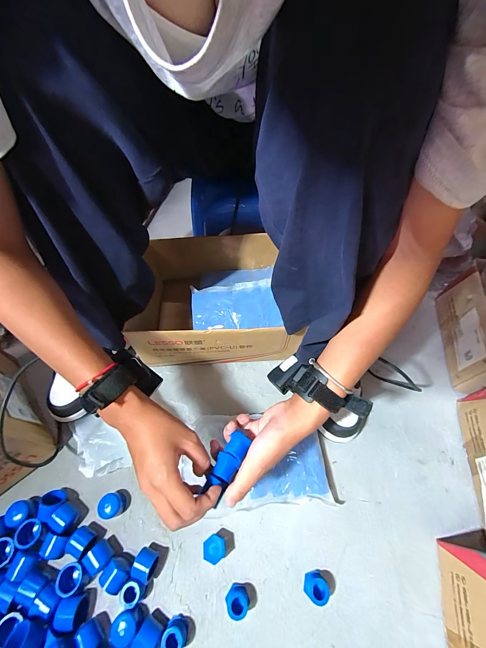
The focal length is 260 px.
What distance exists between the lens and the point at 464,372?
1.514 ft

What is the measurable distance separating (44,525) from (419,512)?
53.4cm

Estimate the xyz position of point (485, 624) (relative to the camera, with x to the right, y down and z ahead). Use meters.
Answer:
(0.258, 0.319, 0.278)

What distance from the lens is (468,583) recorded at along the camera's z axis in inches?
12.13

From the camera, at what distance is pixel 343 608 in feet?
1.10

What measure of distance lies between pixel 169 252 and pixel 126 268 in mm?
225

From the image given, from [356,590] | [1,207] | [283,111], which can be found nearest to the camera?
[283,111]

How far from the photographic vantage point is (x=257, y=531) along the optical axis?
37.6 cm

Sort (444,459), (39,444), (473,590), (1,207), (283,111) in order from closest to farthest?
(283,111) → (1,207) → (473,590) → (39,444) → (444,459)

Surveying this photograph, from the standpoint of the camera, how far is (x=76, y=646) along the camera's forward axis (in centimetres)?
30.3

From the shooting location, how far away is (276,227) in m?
0.28

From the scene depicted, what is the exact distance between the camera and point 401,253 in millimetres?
266

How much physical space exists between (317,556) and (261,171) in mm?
488

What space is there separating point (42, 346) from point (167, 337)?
0.17 metres

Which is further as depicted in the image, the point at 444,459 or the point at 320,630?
the point at 444,459

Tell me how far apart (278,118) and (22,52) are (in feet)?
0.56

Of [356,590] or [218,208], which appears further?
[218,208]

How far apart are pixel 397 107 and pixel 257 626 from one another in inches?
21.12

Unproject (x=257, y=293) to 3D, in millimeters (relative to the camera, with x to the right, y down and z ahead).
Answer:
(26, -57, 487)

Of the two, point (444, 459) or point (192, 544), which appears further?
point (444, 459)

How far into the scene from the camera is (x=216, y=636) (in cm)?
32.2

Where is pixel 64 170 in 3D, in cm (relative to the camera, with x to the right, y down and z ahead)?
(-15.1, -12.9, 22.1)

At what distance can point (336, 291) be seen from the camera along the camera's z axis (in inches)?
11.85
